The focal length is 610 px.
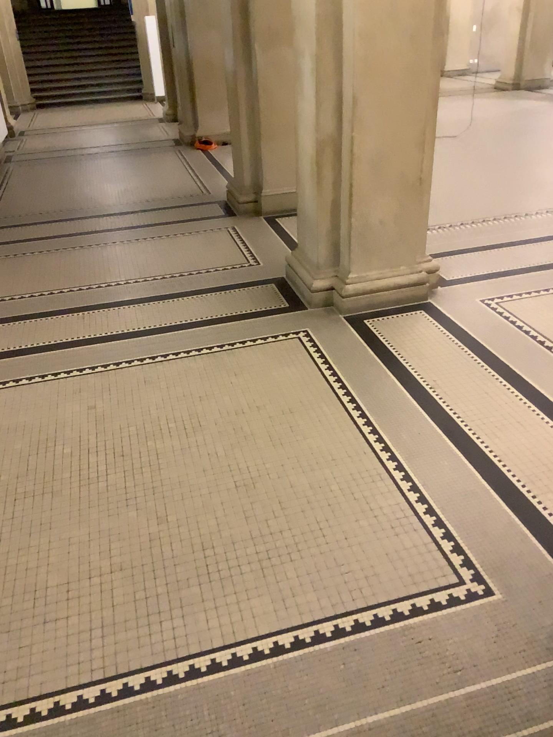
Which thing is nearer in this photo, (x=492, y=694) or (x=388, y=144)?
(x=492, y=694)

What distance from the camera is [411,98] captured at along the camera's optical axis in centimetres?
408

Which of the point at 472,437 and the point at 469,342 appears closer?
the point at 472,437

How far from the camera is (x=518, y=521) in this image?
2.74 metres

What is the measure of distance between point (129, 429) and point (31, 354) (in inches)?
52.1

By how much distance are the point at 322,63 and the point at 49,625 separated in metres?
3.63

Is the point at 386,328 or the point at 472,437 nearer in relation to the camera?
the point at 472,437

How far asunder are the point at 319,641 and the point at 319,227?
10.2 feet

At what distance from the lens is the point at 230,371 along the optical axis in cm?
405

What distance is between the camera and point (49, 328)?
4.72 m

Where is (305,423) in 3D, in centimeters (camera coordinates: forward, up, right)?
(350, -36, 17)

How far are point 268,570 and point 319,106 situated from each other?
3.09 metres

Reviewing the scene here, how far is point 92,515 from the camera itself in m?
2.92

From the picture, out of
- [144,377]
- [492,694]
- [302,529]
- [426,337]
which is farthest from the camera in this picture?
[426,337]

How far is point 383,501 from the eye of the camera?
2912 millimetres

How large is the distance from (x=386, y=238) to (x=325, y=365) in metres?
1.18

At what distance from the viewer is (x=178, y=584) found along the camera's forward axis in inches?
100

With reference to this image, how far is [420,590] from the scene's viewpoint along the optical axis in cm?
245

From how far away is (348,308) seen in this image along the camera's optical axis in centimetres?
469

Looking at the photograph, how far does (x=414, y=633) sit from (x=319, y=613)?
0.37 m

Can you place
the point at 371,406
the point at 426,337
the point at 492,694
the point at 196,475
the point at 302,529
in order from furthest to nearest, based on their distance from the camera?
1. the point at 426,337
2. the point at 371,406
3. the point at 196,475
4. the point at 302,529
5. the point at 492,694

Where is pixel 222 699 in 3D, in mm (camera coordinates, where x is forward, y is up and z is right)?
(2092, -1167, -184)

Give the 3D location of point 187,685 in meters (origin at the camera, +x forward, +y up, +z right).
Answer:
(2.14, -1.14, -0.31)
